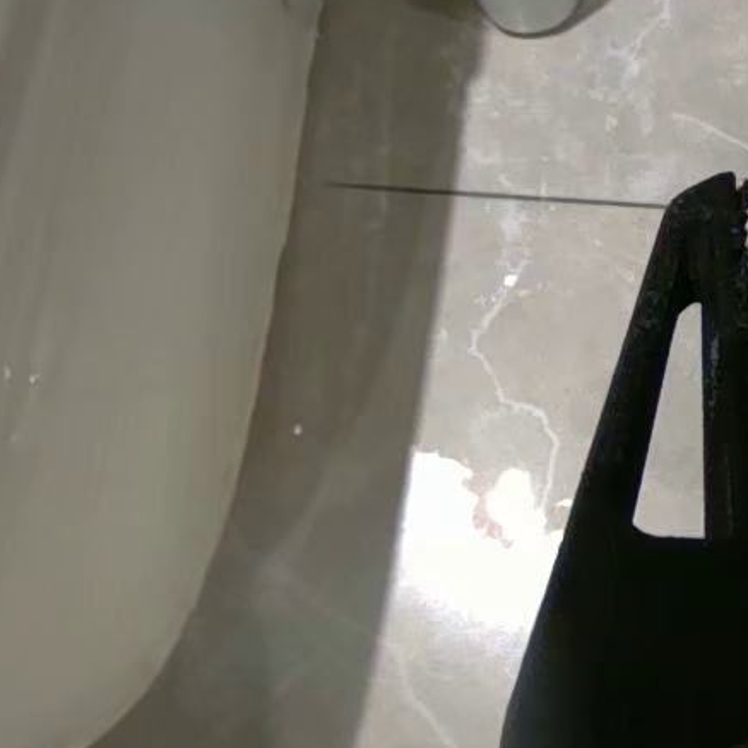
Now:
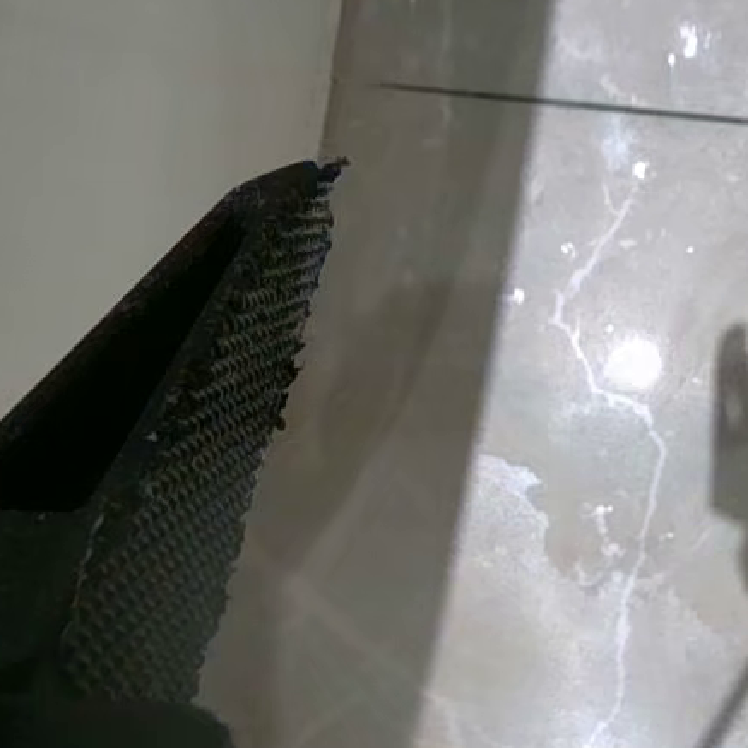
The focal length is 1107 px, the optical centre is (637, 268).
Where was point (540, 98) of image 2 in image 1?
[454, 191]
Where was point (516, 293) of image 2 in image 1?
[441, 333]
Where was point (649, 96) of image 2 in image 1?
[534, 187]
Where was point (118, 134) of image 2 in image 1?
[179, 201]
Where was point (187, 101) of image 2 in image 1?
[214, 185]
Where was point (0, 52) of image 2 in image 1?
[129, 137]
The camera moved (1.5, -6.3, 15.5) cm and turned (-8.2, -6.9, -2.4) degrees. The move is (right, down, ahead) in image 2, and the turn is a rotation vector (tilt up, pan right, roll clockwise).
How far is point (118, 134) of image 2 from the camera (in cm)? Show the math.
Match in image 1: (179, 201)
Lens distortion: small
Without the rotation = (179, 201) rotated by (8.2, 6.9, 2.4) degrees = (328, 29)
Shift in x = 328 - 118 = 210 px
Pixels from centre = 328 - 637 = -309 px
Depth = (focal length * move right - pixels from centre * move ahead) / shift = (1107 * 1.5 - (-309) * 15.5) / 210 = (1660.5 - (-4789.5)) / 210 = 6450 / 210 = 30.7 cm
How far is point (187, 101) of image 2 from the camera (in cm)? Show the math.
Match in image 1: (214, 185)
Lens distortion: small
Without the rotation = (214, 185) rotated by (8.2, 6.9, 2.4) degrees = (360, 14)
Shift in x = 360 - 187 = 173 px
Pixels from centre = 360 - 637 = -277 px
Depth = (focal length * move right - pixels from centre * move ahead) / shift = (1107 * 1.5 - (-277) * 15.5) / 173 = (1660.5 - (-4293.5)) / 173 = 5954 / 173 = 34.4 cm
